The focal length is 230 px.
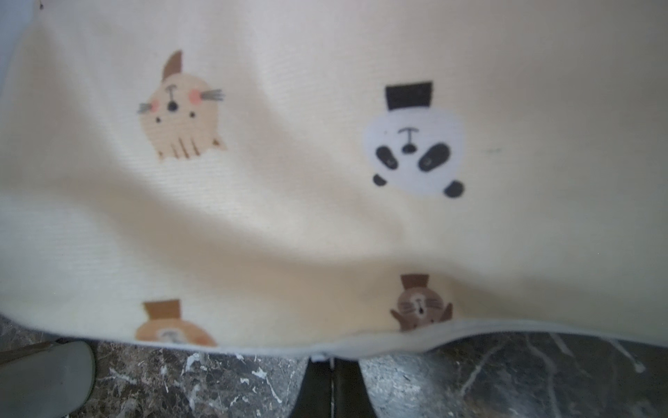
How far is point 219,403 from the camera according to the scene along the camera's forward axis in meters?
0.19

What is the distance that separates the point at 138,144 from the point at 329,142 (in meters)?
0.08

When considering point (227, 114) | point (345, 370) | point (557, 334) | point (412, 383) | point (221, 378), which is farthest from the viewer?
point (221, 378)

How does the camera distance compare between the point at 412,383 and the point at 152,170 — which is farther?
the point at 412,383

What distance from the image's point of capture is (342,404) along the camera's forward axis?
5.9cm

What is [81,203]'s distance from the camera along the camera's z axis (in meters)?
0.08

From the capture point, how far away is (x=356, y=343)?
82mm

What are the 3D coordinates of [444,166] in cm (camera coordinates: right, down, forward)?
(4.2, -1.4, 8.7)

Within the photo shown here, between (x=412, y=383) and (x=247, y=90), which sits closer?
(x=247, y=90)

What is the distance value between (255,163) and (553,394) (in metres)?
0.17

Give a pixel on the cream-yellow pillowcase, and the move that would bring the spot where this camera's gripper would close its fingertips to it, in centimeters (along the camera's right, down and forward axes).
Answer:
(325, 181), offset (-0.3, -6.1, -0.3)

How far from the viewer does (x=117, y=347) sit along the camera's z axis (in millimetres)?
247

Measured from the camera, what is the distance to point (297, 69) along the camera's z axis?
0.09m

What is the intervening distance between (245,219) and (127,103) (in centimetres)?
6.8

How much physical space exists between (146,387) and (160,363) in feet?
0.09

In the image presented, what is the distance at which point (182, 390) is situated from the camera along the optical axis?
8.08 inches

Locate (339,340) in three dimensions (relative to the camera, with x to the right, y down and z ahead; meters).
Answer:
(0.003, 0.044, 0.084)

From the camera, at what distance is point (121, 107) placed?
96 mm
